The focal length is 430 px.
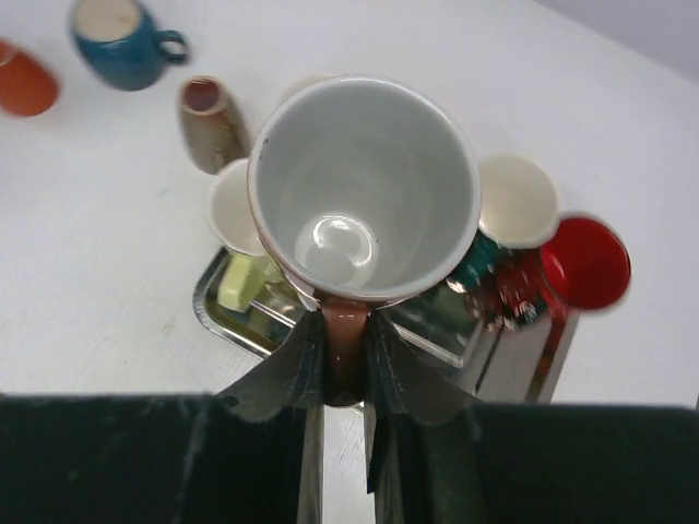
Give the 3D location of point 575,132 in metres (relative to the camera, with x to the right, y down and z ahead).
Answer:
(0.269, -0.162, 0.506)

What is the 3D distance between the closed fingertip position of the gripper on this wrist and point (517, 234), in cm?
25.7

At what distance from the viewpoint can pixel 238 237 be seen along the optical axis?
1.036 feet

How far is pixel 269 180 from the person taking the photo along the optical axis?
11.9 cm

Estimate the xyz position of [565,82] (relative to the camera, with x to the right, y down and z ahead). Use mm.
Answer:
(267, -231, 526)

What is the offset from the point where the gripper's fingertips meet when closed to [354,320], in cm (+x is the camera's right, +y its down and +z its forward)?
(0.2, -0.2, -2.7)

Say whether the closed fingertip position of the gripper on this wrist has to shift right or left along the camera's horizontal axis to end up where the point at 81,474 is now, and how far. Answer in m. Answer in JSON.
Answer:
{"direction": "left", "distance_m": 0.018}

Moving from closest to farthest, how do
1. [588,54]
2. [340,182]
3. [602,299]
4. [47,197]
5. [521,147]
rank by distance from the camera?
[340,182], [602,299], [47,197], [521,147], [588,54]

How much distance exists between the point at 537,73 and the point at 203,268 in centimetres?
46.0

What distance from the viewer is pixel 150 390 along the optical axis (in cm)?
37.7

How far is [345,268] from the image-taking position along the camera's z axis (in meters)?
0.16

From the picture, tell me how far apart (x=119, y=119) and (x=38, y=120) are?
3.13 inches

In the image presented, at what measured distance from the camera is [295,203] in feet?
0.47

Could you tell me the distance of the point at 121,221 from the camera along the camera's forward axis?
0.42 meters

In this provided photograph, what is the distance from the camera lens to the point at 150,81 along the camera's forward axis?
0.46 meters

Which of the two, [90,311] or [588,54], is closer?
[90,311]

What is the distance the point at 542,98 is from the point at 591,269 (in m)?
0.23

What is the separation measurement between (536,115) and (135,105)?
0.46m

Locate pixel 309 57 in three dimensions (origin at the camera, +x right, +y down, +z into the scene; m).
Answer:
(-0.048, -0.246, 0.494)

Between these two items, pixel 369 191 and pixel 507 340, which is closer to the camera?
pixel 369 191

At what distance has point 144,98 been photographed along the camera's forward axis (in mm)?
456

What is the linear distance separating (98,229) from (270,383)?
40.6 centimetres

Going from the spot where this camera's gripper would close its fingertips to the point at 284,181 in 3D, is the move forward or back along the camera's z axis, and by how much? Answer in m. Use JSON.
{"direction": "back", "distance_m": 0.019}

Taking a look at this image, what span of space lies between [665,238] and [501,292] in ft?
0.76

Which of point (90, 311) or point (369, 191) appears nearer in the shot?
point (369, 191)

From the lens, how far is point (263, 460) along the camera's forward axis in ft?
0.17

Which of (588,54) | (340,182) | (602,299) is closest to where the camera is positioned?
(340,182)
